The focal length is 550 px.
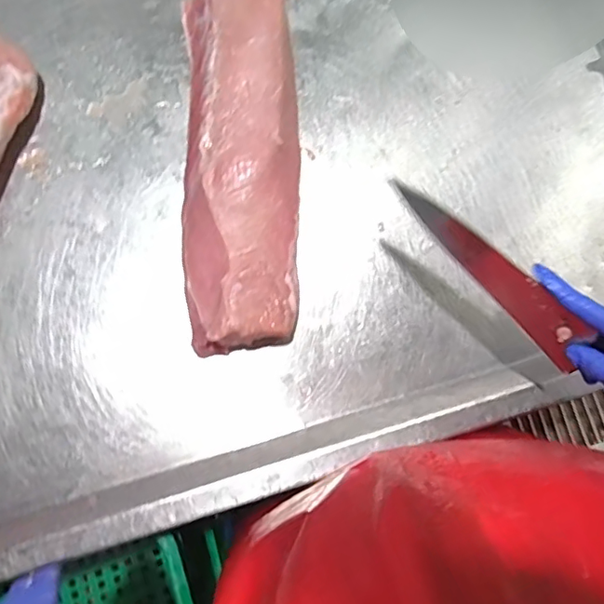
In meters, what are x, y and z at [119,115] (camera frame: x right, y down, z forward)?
(-0.211, -0.216, 0.622)

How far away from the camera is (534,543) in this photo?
275mm

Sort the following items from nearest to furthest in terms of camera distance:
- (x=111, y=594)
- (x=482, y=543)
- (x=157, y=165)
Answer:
(x=482, y=543) < (x=157, y=165) < (x=111, y=594)

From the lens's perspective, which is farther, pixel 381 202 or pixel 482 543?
pixel 381 202

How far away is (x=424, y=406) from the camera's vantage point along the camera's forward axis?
0.58 m

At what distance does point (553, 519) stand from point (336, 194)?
0.42 meters

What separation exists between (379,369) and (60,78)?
494mm

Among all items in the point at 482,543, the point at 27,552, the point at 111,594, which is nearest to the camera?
the point at 482,543

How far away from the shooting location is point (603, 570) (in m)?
0.24

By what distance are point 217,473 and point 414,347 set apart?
9.71 inches

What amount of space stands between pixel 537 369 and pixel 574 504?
0.33 m

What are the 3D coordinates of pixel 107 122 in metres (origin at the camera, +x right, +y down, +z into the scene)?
(-0.225, -0.208, 0.621)

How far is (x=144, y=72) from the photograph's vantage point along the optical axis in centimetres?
63.1

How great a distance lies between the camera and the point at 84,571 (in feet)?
2.86

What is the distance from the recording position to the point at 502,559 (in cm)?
27.5

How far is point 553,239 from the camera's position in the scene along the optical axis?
2.114 ft

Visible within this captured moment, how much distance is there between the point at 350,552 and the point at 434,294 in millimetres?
350

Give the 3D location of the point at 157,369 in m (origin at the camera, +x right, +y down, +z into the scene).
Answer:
(-0.154, 0.072, 0.582)

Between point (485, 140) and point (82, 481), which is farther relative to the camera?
point (485, 140)

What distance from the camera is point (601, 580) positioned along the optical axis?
0.787ft

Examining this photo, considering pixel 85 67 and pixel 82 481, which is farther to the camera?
pixel 85 67

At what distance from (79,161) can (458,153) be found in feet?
1.44

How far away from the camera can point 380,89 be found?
2.138 feet
